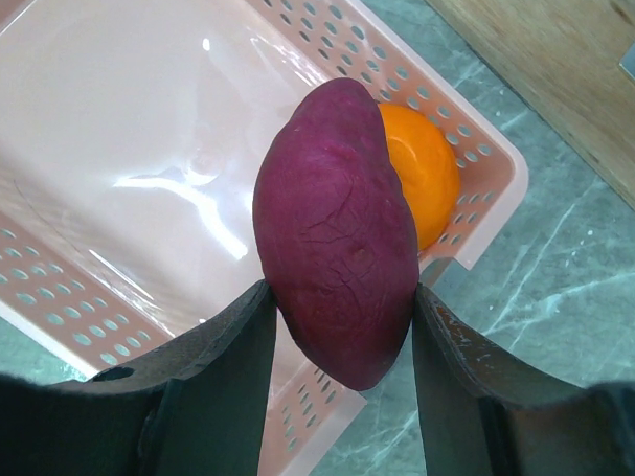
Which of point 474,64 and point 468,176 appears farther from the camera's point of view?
point 474,64

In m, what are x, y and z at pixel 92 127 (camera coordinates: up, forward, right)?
(0.066, 0.283, -0.133)

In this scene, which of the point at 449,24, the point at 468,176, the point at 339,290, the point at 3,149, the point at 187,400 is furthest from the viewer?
the point at 449,24

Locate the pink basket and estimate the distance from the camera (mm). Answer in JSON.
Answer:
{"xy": [81, 112], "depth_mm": 283}

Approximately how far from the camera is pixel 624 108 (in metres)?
0.302

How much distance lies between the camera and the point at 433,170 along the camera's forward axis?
0.223m

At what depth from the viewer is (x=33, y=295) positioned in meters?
0.221

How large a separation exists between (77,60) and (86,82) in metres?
0.014

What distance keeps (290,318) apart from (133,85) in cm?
21.6

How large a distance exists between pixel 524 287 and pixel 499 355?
0.816 ft

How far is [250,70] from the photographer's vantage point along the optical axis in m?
0.290

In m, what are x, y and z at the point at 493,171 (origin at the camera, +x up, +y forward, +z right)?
(0.036, 0.236, 0.095)

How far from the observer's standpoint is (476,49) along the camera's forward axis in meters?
0.302

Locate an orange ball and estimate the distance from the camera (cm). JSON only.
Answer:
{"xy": [426, 170], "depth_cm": 22.2}

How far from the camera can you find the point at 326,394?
0.230 meters

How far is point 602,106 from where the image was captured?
0.987 feet

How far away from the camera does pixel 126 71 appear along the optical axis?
0.285 metres

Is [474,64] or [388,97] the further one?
[474,64]

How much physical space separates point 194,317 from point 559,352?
9.94 inches
